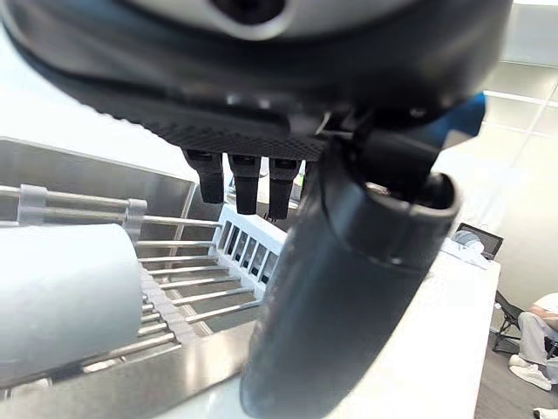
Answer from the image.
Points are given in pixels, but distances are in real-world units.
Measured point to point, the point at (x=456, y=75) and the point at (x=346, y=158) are 23mm apart.
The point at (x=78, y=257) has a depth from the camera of 156mm.
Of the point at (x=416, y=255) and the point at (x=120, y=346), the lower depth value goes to the point at (x=416, y=255).
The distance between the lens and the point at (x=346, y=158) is 57mm.
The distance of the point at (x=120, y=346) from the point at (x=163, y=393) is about 73mm.
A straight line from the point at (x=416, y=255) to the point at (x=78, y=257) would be 181mm long.
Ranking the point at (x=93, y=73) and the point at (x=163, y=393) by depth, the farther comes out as the point at (x=163, y=393).
